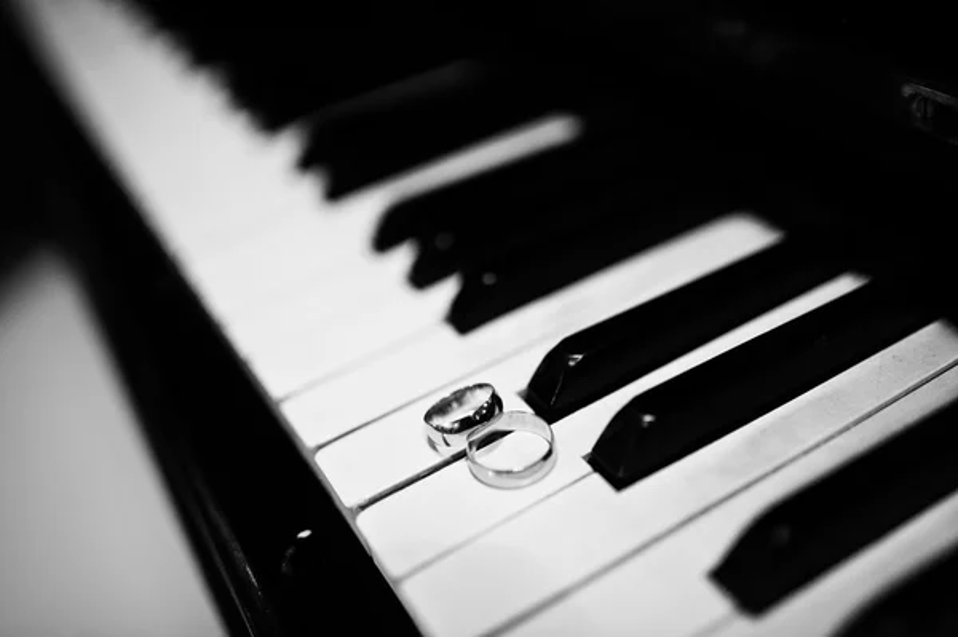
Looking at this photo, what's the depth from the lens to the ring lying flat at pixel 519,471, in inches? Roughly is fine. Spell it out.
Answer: Eleven inches.
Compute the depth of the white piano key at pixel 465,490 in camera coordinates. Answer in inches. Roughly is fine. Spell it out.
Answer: Eleven inches.
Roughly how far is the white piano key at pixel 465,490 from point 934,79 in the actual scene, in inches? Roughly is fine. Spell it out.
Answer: Six inches.
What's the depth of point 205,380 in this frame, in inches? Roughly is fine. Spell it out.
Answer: Fifteen inches.
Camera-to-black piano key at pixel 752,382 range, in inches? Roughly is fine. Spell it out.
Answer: Eleven inches.
